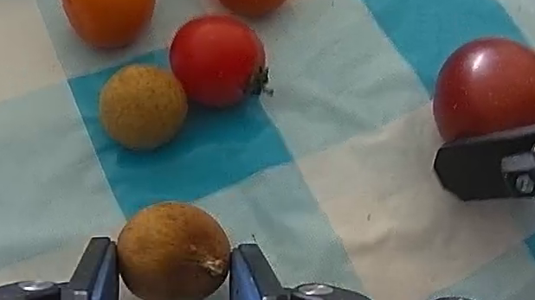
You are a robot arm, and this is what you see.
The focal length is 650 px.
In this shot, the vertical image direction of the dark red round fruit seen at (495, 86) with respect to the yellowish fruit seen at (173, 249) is up.
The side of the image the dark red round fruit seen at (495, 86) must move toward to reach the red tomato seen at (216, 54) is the left.
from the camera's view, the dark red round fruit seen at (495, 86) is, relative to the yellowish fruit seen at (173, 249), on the right.
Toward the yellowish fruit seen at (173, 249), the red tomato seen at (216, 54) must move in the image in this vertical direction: down.
